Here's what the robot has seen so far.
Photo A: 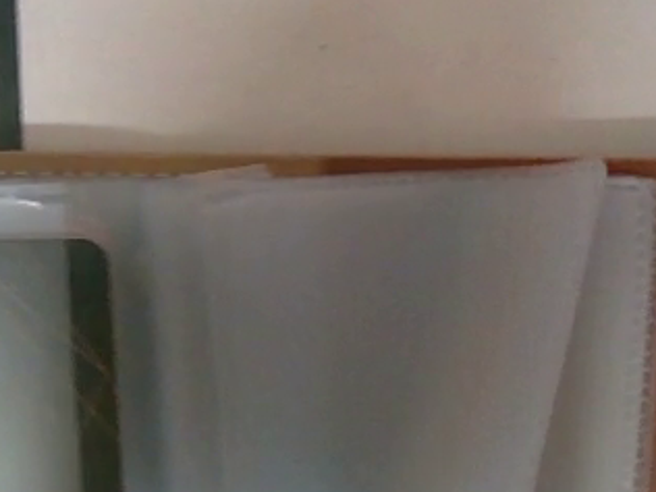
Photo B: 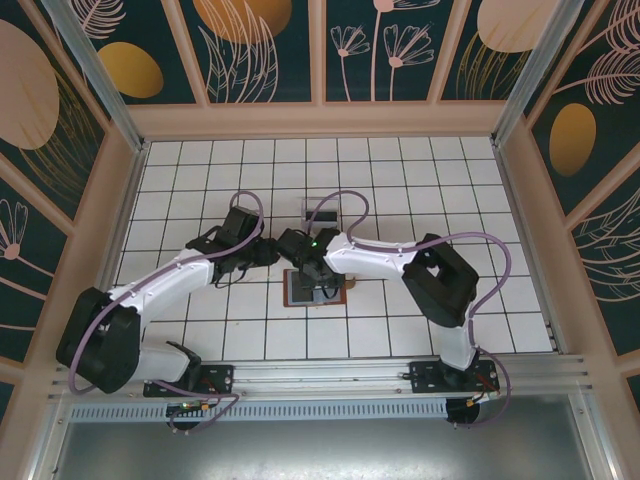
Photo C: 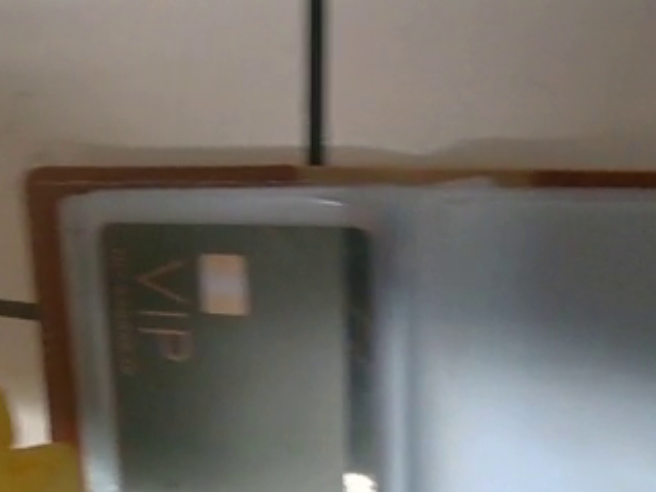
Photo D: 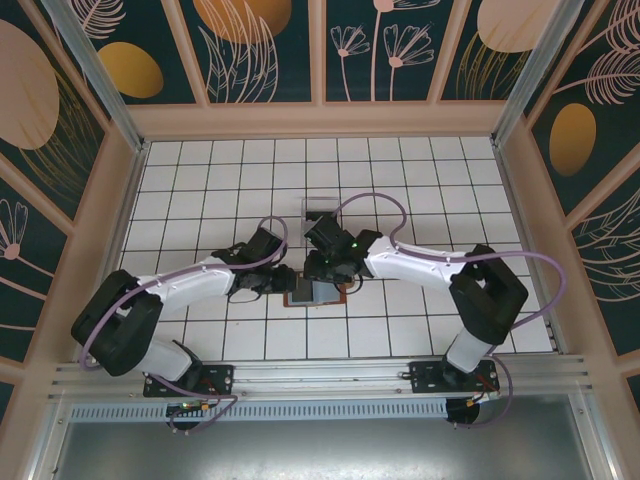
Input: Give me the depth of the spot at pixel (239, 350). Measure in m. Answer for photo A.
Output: Maybe 0.093 m.
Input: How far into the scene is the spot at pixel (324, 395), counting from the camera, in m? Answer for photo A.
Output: It's roughly 0.093 m from the lens.
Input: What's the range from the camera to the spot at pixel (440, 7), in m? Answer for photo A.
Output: About 0.104 m from the camera.
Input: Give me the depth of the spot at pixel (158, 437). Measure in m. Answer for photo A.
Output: The spot at pixel (158, 437) sits about 0.099 m away.
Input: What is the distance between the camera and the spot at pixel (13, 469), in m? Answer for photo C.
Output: The spot at pixel (13, 469) sits about 0.126 m away.
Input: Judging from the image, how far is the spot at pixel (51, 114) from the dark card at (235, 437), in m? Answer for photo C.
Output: 0.076 m or so.
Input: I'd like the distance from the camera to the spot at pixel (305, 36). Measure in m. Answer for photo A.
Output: The camera is 0.104 m from the spot at pixel (305, 36).
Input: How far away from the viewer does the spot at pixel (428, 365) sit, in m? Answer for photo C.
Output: That's 0.137 m.
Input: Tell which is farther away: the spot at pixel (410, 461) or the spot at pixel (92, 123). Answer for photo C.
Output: I'd go with the spot at pixel (92, 123).
